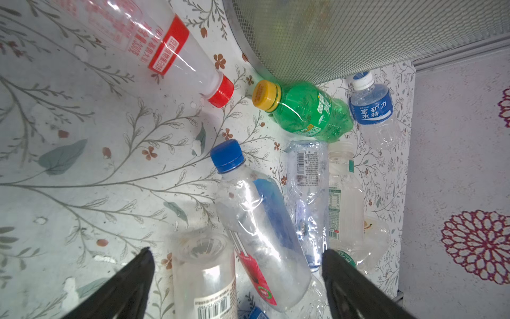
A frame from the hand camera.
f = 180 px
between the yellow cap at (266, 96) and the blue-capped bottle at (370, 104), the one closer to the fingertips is the yellow cap.
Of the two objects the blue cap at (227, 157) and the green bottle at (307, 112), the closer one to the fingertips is the blue cap.
